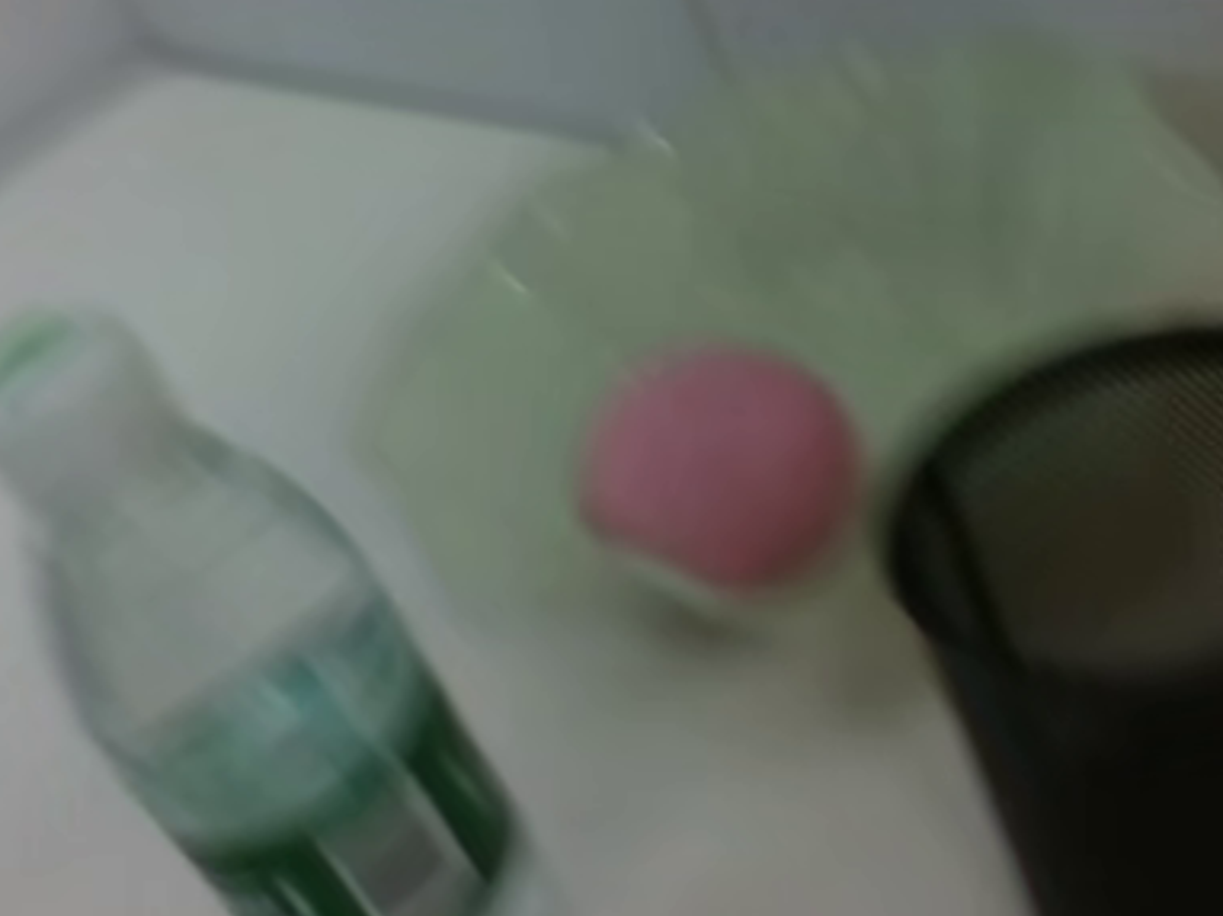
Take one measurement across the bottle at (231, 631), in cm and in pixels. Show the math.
Real size ~ 5.8 cm
Edge pixels: (85, 729), (357, 548)
Apparent size = sqrt((357 - 85)**2 + (729 - 548)**2) = 327 px
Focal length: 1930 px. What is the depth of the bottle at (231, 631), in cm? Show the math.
Distance = focal length * real size / apparent size = 1930 * 5.8 / 327 = 34.2 cm
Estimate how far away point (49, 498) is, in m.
0.325
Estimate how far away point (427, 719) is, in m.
0.364
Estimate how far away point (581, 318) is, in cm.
55.3
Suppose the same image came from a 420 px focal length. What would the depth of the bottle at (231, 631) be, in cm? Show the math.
Distance = focal length * real size / apparent size = 420 * 5.8 / 327 = 7.4 cm
